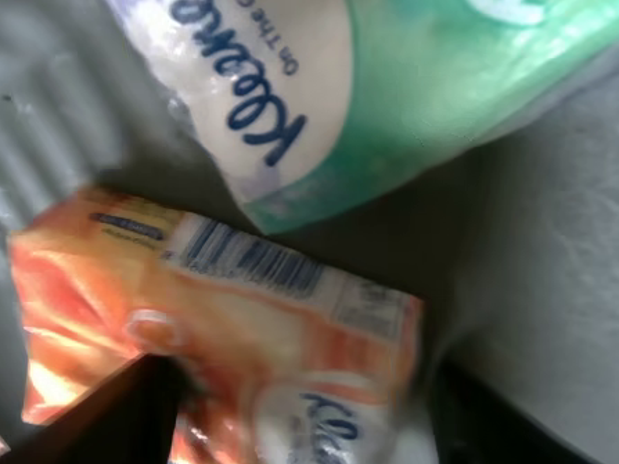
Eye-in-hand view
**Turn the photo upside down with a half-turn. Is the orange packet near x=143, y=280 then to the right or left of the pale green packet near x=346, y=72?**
right

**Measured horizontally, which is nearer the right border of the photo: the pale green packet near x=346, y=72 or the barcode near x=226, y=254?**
the pale green packet

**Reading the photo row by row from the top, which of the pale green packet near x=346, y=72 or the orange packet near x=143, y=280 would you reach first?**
the pale green packet

